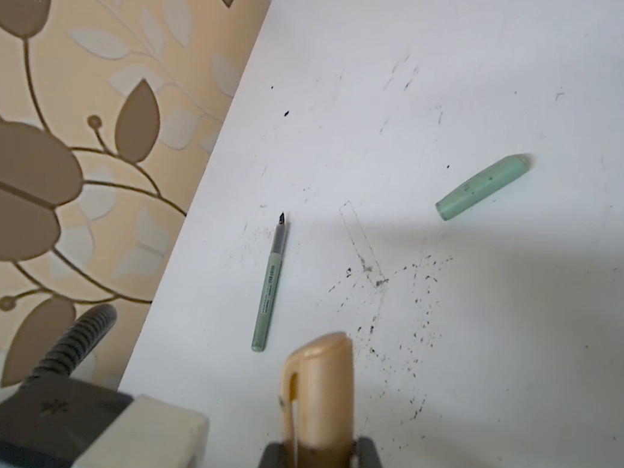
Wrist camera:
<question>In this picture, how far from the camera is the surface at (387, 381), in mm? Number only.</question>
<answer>256</answer>
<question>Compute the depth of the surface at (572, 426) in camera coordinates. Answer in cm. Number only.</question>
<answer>18.6</answer>
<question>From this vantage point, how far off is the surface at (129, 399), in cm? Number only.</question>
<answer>11.0</answer>
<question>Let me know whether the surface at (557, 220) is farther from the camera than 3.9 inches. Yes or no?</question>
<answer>yes</answer>
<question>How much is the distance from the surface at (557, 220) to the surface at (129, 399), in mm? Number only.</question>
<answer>226</answer>
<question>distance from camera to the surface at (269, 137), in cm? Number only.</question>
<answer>47.2</answer>
